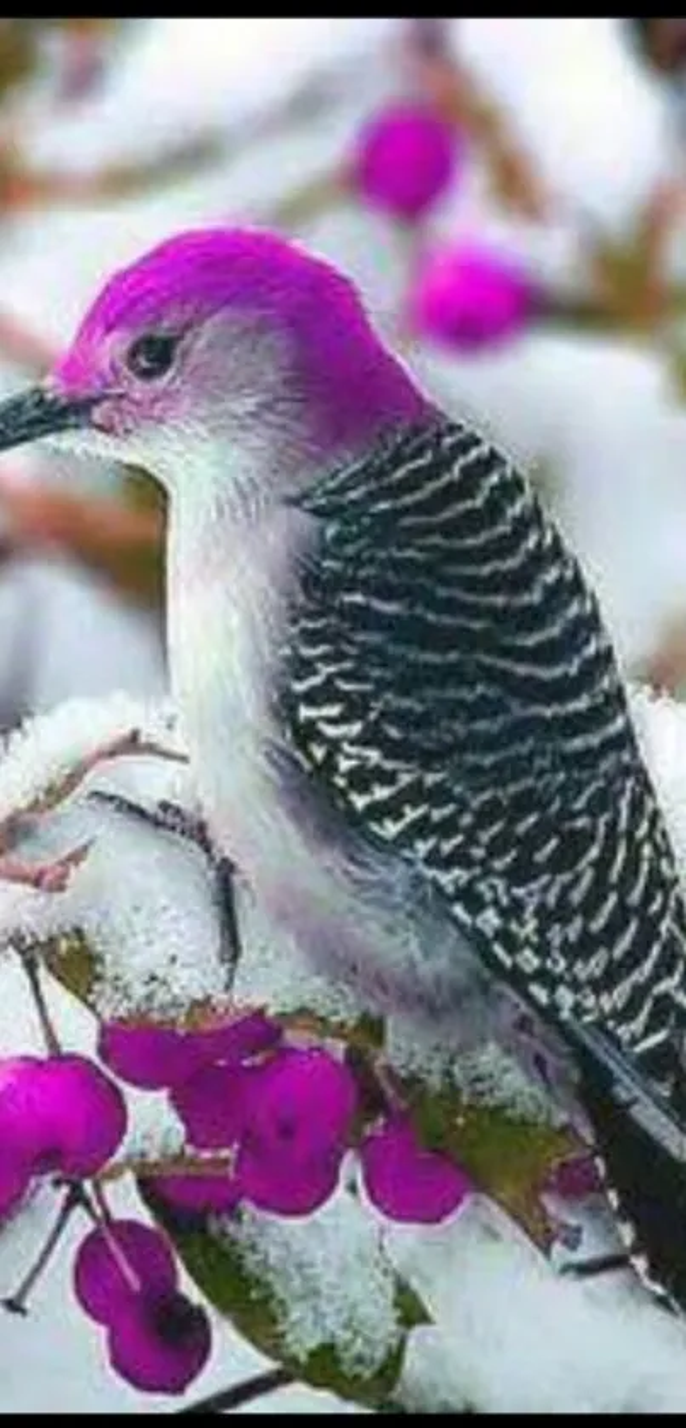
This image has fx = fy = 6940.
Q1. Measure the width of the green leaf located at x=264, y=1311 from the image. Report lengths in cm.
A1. roughly 2.1 cm

